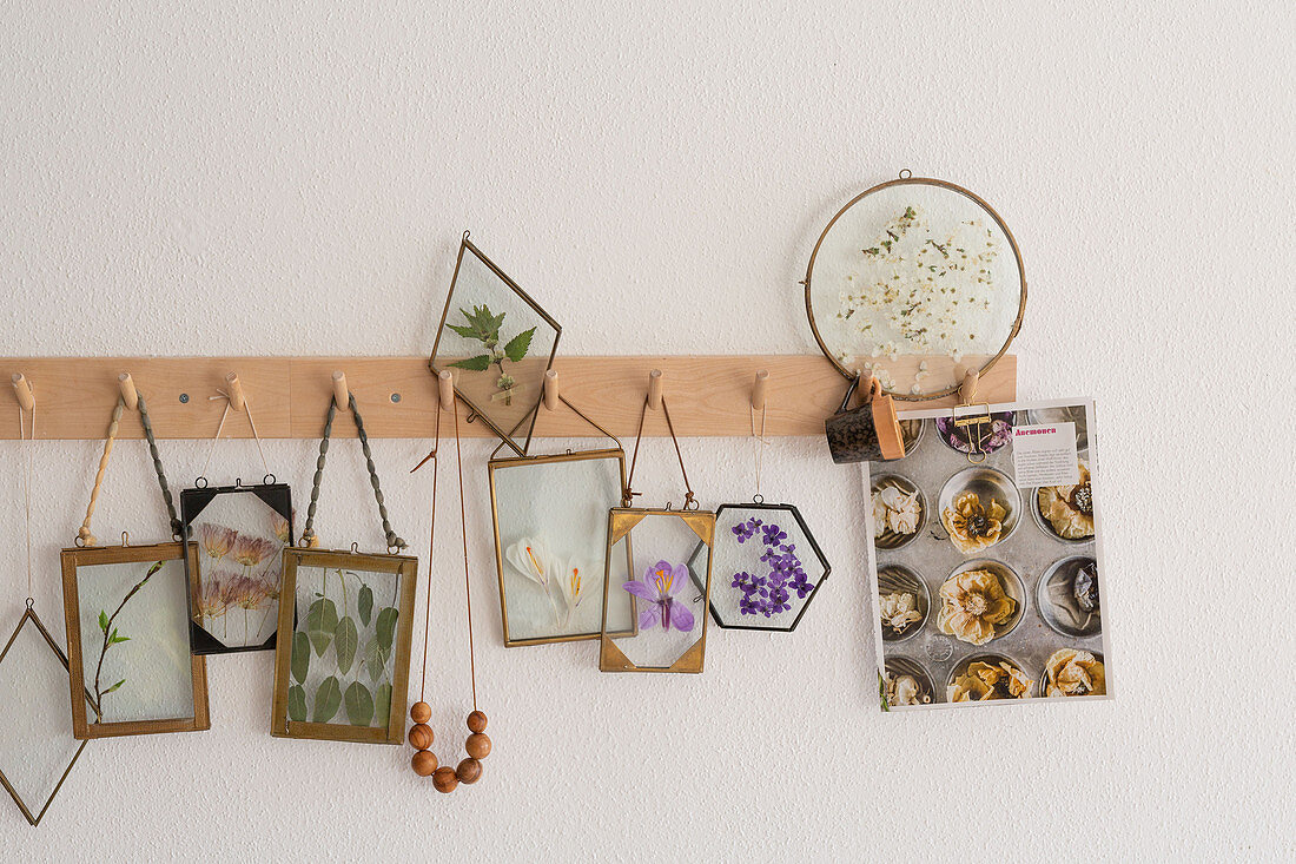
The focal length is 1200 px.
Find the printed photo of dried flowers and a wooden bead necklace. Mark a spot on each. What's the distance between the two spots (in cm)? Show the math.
Printed photo of dried flowers: at (986, 569), depth ≈ 117.2 cm
Wooden bead necklace: at (422, 707), depth ≈ 113.7 cm
Difference across the image ≈ 55.9 cm
Depth difference = 117.2 − 113.7 = 3.5 cm
Straight-line distance = √(difference across the image² + depth difference²) = √(55.9² + 3.5²) = 56.0 cm
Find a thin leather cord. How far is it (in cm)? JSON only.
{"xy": [465, 558], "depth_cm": 115.7}
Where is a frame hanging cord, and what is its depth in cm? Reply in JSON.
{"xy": [372, 477], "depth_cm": 113.6}
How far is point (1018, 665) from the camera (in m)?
1.172
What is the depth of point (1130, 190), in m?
1.179
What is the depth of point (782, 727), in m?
1.183
